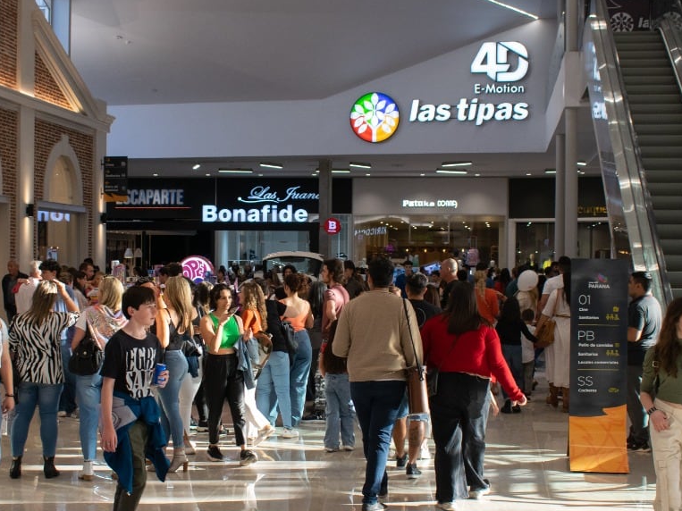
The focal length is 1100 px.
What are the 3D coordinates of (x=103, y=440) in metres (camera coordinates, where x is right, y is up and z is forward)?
(-1.23, -0.96, 5.60)

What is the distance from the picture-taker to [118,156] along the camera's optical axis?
2662cm

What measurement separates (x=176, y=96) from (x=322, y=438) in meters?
18.8

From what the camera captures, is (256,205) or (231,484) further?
(256,205)

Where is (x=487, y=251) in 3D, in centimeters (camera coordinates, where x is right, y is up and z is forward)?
(437, 11, 3306)

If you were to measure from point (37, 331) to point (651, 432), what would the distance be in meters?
4.43

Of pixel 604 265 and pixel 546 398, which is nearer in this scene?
pixel 604 265

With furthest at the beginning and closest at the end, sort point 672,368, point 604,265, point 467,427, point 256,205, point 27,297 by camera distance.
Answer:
1. point 256,205
2. point 27,297
3. point 604,265
4. point 467,427
5. point 672,368

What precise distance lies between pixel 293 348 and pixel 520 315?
11.0 feet

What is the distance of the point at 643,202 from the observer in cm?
1202

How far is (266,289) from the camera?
14240mm

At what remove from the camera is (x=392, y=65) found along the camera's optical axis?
2671 centimetres

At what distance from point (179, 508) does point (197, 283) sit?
5.08 metres

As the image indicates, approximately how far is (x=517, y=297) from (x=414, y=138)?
13469mm

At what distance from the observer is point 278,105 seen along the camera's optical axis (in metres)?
27.8

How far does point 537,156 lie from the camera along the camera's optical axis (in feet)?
91.9

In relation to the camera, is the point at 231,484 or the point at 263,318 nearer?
the point at 231,484

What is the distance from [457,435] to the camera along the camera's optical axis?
7.39 meters

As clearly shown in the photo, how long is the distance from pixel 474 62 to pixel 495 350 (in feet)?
66.9

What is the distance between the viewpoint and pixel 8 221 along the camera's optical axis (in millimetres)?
18552

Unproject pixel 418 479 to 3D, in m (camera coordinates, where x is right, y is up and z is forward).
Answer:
(0.60, -1.73, 8.48)

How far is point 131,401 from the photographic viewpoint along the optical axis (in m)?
5.75

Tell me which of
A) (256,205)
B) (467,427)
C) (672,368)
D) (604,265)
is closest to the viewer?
(672,368)
